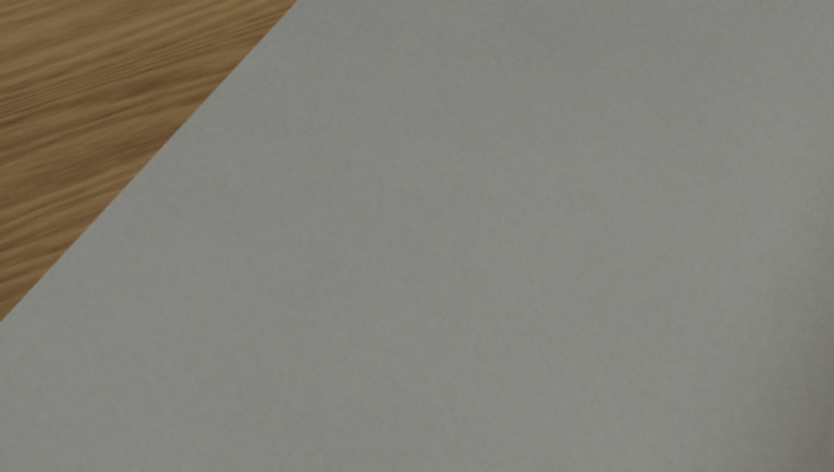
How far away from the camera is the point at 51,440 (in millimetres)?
152

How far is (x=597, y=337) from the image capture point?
0.561 feet

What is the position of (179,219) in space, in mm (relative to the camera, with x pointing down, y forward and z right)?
(-2, 167, -23)

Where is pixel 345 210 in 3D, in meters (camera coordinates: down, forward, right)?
(-0.002, 0.171, -0.007)

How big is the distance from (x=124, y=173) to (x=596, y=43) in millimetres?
632

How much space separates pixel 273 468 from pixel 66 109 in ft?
2.227

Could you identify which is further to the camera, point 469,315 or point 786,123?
point 786,123

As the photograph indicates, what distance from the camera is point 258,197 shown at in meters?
0.170

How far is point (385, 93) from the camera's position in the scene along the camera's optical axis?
0.180 m

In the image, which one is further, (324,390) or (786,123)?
(786,123)

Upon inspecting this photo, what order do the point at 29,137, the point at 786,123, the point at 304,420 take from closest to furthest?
the point at 304,420 → the point at 786,123 → the point at 29,137

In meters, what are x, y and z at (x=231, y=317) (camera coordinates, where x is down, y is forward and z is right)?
(0.008, 0.163, -0.017)

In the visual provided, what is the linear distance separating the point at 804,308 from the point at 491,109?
3.9 cm

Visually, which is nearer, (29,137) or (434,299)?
(434,299)

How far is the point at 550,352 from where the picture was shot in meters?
0.169

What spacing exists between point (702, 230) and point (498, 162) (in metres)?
0.023

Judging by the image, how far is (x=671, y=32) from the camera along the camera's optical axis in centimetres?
19.4

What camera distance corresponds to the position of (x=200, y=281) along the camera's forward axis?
0.537 feet

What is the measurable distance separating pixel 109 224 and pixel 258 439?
26 millimetres

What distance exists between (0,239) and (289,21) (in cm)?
61.4

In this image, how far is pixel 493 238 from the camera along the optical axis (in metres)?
0.174

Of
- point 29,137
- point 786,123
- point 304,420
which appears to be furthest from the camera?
point 29,137

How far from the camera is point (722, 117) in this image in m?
0.189
